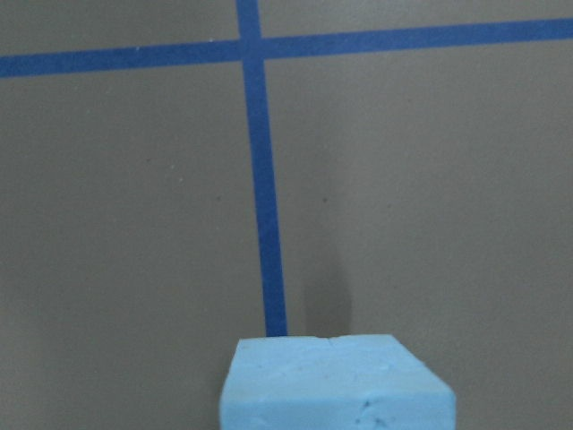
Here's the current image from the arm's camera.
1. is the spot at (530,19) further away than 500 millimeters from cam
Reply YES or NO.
NO
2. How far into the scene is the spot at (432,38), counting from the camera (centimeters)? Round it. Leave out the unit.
19
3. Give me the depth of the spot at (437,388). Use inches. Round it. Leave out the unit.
4
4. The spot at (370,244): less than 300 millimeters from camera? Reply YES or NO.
YES
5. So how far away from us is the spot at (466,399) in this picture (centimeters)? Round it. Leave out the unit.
20
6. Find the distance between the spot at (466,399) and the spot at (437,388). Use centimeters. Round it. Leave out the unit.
10
